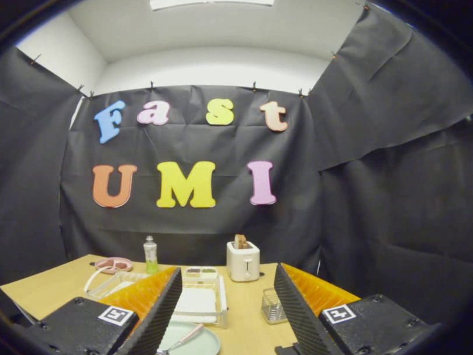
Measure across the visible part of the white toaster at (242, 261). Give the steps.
Physical size ~ 13.7 cm
Endpoints: (226, 261), (259, 261)
Apparent size = 259 - 226 = 33 px
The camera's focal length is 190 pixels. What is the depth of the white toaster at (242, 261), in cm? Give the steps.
Depth = focal length * physical size / apparent size = 190 * 13.7 / 33 = 78.9 cm
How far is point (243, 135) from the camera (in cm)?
115.4
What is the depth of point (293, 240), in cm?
110.9
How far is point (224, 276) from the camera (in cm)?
78.8
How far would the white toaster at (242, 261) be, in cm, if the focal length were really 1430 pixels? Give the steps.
Depth = focal length * physical size / apparent size = 1430 * 13.7 / 33 = 593.7 cm
